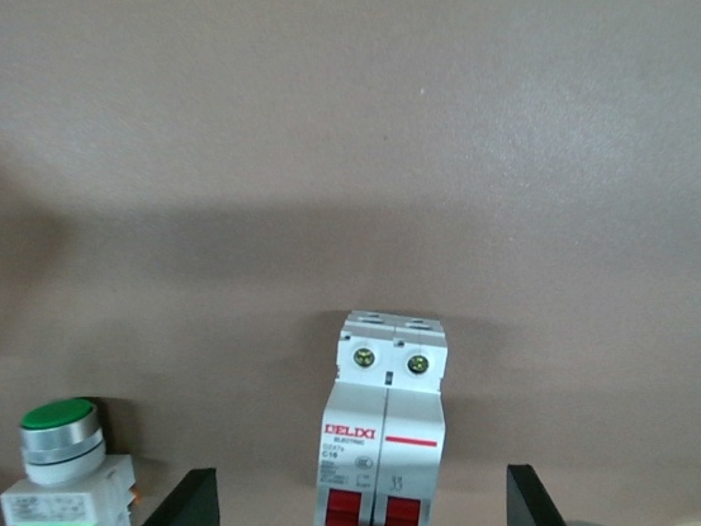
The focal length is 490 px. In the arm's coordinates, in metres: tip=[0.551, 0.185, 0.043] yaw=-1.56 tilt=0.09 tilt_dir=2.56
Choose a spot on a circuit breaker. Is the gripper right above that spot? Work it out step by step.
Circuit breaker: at (382, 451)
Going straight down, the gripper lands at: (362, 475)
Error right in the picture ~ 0.008 m
Error up in the picture ~ 0.017 m
Picture right, in the arm's axes = (cos(yaw), sin(yaw)) = (cos(-1.56), sin(-1.56)) = (0.011, -1.000)
Picture up, in the arm's axes = (-sin(yaw), cos(yaw)) = (1.000, 0.011)
Move = error right * picture right + error up * picture up = 0.008 * (0.011, -1.000) + 0.017 * (1.000, 0.011) = (0.017, -0.008) m
Goal = tip + move = (0.551, 0.185) + (0.017, -0.008) = (0.568, 0.177) m
Length of the move = sqrt(0.017**2 + (-0.008)**2) = 0.019 m
Lined up (within 0.02 m)? 0.019 < 0.02, so yes
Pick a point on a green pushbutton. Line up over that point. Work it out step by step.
Green pushbutton: at (61, 464)
Going straight down, the gripper lands at: (362, 475)
Error right in the picture ~ -0.123 m
Error up in the picture ~ -0.011 m (measured parallel to the ground, though from here the point appears above the landing spot)
Picture right, in the arm's axes = (cos(yaw), sin(yaw)) = (cos(-1.56), sin(-1.56)) = (0.011, -1.000)
Picture up, in the arm's axes = (-sin(yaw), cos(yaw)) = (1.000, 0.011)
Move = error right * picture right + error up * picture up = -0.123 * (0.011, -1.000) + (-0.011) * (1.000, 0.011) = (-0.012, 0.123) m
Goal = tip + move = (0.551, 0.185) + (-0.012, 0.123) = (0.539, 0.308) m
Length of the move = sqrt((-0.012)**2 + 0.123**2) = 0.124 m
Lined up already (within 0.02 m)? 0.124 >= 0.02, so no
